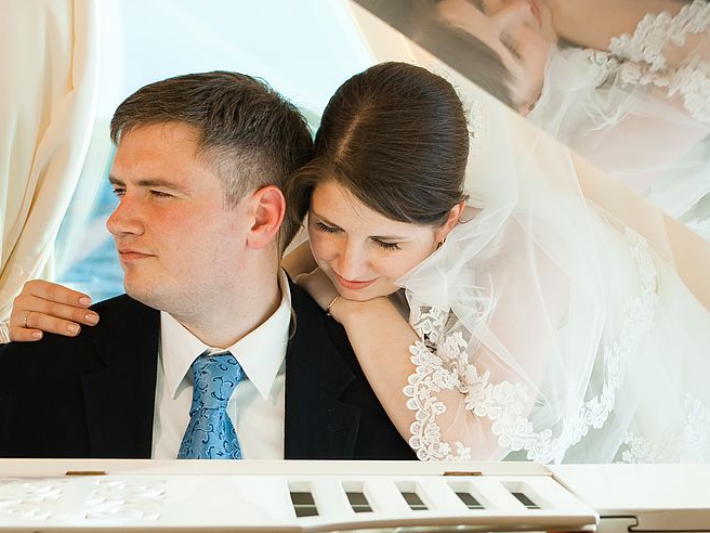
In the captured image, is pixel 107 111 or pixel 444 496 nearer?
pixel 444 496

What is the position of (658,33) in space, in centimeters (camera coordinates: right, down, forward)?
(78, -60, 251)

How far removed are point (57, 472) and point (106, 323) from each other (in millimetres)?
907

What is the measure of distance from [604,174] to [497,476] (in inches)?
45.7

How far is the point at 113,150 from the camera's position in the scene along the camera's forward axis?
7.78ft

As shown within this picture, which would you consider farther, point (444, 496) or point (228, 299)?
point (228, 299)

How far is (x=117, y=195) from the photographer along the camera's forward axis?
2358 millimetres

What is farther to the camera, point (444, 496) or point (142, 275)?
point (142, 275)

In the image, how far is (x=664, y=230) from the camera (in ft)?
8.20

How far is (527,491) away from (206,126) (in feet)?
4.20

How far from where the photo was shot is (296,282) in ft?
7.96

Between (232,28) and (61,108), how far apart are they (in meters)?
0.45

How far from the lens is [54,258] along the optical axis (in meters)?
2.39

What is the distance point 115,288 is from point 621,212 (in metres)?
1.27

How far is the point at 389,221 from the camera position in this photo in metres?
2.38

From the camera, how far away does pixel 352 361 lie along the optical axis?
2398 millimetres

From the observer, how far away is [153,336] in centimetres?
240

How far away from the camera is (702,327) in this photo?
2535 mm

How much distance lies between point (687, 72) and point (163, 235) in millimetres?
1386

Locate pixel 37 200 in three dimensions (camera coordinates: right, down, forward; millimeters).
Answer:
(-766, -158, 2376)

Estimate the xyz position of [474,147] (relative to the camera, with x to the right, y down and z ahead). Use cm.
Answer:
(29, -29, 240)
